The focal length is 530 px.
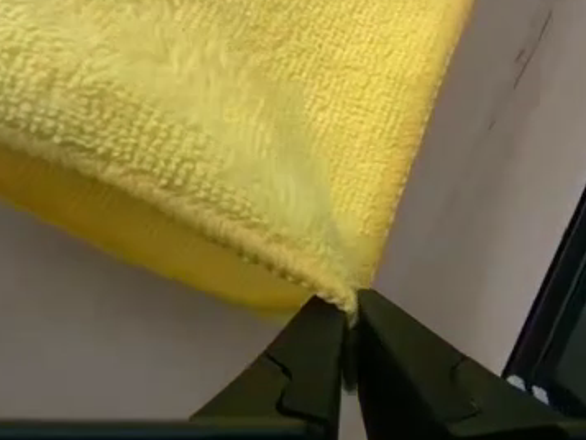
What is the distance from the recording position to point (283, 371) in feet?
0.23

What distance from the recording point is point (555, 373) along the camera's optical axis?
20.6 cm

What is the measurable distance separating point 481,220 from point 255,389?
0.15 m

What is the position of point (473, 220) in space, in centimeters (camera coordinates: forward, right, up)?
(18.8, 6.4, 0.0)

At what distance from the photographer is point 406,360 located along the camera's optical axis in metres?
0.07

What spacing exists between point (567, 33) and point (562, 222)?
71 mm

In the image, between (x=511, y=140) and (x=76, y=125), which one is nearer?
(x=76, y=125)

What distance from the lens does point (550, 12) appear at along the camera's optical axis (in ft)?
0.63

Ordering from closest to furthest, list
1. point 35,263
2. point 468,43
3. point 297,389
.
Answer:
1. point 297,389
2. point 35,263
3. point 468,43

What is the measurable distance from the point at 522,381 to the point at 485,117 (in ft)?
0.33

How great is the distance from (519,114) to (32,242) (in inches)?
6.53

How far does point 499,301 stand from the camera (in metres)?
0.19

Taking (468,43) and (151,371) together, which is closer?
(151,371)

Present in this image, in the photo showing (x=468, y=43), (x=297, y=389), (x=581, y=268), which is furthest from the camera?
(x=581, y=268)

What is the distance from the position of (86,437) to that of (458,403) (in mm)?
43

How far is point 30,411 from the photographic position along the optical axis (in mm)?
149

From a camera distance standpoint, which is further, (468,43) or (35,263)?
(468,43)

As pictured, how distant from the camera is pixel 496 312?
0.635ft

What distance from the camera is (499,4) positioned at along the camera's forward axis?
18.5cm

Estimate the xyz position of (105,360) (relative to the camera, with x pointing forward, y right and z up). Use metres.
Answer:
(0.154, -0.054, -0.041)

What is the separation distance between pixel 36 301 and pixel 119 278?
22mm

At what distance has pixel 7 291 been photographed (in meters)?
0.15

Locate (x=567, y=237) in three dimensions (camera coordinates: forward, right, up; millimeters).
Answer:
(202, 106, -7)
